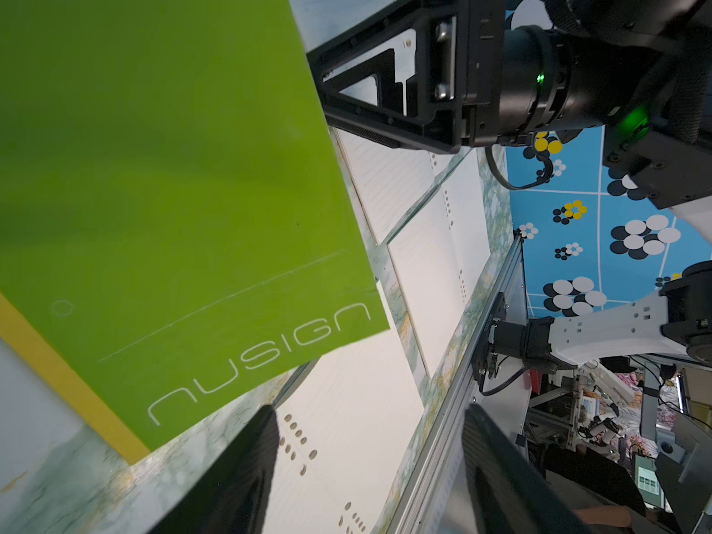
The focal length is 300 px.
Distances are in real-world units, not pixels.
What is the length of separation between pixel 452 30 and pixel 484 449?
0.140 meters

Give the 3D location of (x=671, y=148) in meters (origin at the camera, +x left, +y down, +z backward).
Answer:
(-0.178, -0.062, -0.159)

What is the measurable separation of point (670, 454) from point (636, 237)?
55.9 cm

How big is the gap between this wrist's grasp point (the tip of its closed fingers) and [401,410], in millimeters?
305

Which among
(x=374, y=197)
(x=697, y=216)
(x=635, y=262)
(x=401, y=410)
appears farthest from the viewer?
(x=635, y=262)

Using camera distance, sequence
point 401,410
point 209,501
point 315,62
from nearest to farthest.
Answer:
point 209,501 → point 315,62 → point 401,410

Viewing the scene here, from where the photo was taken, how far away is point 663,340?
0.350 meters

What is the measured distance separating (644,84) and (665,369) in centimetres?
91.8

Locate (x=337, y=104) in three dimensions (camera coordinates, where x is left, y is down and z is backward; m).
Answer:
(0.008, -0.070, -0.135)

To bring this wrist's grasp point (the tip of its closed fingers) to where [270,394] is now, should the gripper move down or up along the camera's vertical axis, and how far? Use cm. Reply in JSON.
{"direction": "down", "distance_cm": 4.2}

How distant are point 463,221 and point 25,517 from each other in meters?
0.507

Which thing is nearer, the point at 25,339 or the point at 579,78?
the point at 25,339

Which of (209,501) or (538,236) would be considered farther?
(538,236)

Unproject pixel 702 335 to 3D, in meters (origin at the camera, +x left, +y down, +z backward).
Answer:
(-0.364, 0.068, -0.306)

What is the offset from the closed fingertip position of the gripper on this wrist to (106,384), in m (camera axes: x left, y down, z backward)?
(0.122, 0.006, -0.052)

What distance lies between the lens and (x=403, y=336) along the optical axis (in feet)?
1.220

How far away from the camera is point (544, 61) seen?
16.0cm

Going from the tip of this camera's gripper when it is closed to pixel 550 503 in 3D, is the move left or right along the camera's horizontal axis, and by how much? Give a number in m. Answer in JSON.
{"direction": "right", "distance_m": 0.035}

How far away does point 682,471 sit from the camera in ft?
2.394

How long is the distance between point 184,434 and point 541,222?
33.26 inches

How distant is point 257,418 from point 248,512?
21mm

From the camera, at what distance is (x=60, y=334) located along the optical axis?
0.135 m

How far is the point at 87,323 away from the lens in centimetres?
14.1

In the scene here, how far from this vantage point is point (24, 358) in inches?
5.07

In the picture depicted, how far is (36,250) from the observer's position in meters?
0.125

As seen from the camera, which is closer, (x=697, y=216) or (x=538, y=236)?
(x=697, y=216)

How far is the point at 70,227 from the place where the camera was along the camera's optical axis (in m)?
0.127
